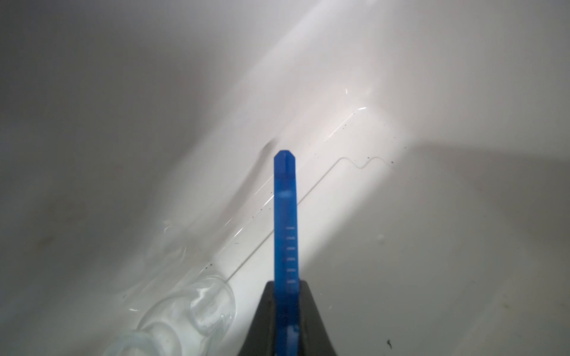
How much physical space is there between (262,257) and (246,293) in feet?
0.098

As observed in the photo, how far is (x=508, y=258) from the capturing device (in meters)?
0.161

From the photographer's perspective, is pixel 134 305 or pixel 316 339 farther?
pixel 134 305

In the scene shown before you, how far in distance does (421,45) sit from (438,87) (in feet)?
0.100

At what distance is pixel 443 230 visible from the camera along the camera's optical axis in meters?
0.168

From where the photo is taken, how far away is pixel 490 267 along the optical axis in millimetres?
161

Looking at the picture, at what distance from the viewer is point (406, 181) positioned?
176 millimetres

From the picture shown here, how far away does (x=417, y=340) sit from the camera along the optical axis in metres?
0.155

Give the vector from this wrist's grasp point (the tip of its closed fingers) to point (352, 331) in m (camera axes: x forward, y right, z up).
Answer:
(0.065, 0.055, -0.063)

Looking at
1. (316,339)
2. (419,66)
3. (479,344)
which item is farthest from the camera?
(479,344)

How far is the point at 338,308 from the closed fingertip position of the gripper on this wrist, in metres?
0.094

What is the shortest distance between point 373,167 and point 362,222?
4.6cm

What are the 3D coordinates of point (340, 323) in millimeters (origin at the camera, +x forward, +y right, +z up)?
(160, 44, -109)

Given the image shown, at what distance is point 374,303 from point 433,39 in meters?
0.176

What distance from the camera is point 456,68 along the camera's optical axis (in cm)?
11.8

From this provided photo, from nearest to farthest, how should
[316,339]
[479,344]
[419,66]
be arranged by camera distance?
[316,339] → [419,66] → [479,344]

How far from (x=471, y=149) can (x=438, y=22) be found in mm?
91

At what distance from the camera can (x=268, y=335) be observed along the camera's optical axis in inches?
2.48

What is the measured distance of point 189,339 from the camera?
16.3 cm

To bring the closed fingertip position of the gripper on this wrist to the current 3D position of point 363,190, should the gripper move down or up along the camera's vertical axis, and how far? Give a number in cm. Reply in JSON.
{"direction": "up", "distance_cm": 4.1}

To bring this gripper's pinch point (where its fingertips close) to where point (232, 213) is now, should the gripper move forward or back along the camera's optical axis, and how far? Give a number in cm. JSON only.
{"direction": "forward", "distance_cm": 8.4}

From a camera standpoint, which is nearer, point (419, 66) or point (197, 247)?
point (419, 66)

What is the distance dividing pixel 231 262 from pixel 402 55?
190mm

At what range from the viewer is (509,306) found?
15.6cm

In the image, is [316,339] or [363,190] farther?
[363,190]

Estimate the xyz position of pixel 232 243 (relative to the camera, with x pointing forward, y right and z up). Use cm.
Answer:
(17.3, -4.6, -5.2)

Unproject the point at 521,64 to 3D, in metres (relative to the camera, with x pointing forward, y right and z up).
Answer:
(0.098, 0.116, 0.052)
